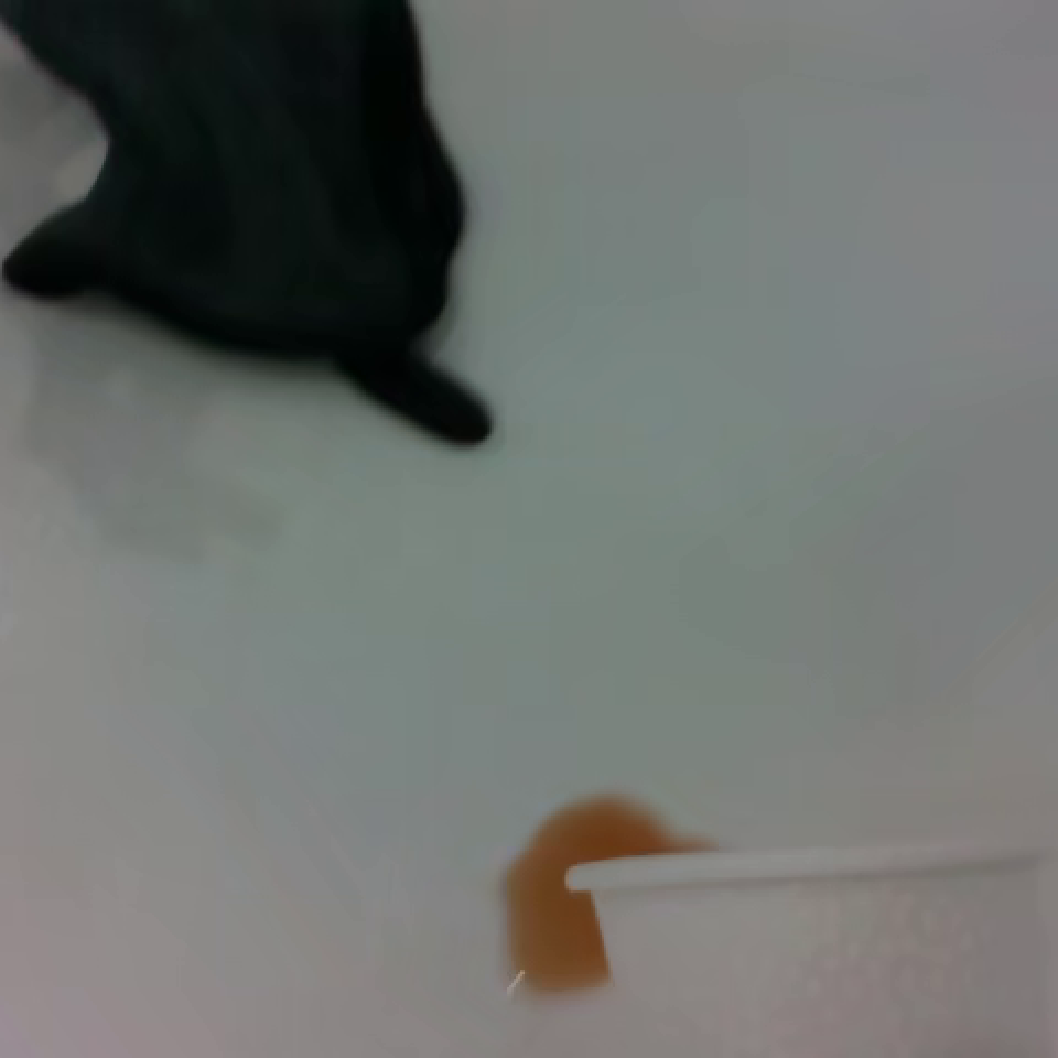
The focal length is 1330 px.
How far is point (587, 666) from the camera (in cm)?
27.3
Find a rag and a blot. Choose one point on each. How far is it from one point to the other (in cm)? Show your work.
Rag: at (254, 179), depth ≈ 30.3 cm
Blot: at (563, 904), depth ≈ 25.2 cm
Difference across the image ≈ 16.5 cm
Depth difference = 30.3 − 25.2 = 5.1 cm
Distance = √(difference across the image² + depth difference²) = √(16.5² + 5.1²) = 17.3 cm
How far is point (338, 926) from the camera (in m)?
0.251
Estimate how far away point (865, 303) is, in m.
0.312
